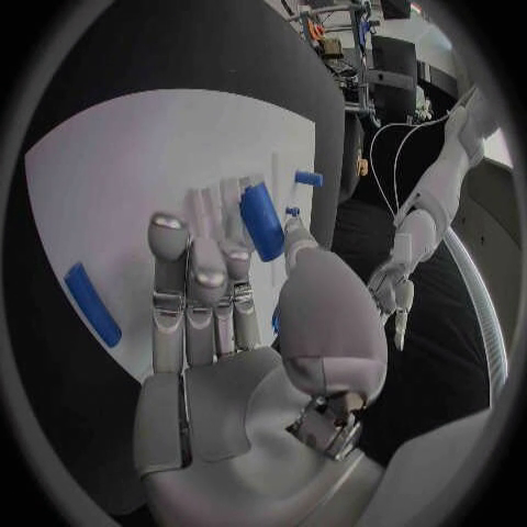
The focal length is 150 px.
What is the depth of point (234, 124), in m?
0.121
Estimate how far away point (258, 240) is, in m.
0.140
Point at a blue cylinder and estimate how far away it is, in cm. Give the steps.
Pixel: (257, 209)
Endpoints: (247, 228), (277, 217)
Apparent size = √((277 - 247)² + (228 - 217)²) = 32 px
Real size ≈ 3.0 cm
Depth = focal length × real size / apparent size = 150 × 3.0 / 32 = 14.1 cm
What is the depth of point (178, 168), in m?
0.097
